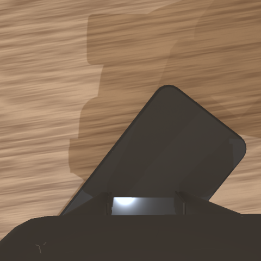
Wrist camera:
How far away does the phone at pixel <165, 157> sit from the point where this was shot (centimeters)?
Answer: about 12.3 centimeters
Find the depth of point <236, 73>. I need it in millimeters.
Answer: about 130 millimeters
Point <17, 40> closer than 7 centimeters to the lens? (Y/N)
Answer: N
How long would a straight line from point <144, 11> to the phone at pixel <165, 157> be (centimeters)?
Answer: about 9.6 centimeters
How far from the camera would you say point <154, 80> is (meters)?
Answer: about 0.130 meters
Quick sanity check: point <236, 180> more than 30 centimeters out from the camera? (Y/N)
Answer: N
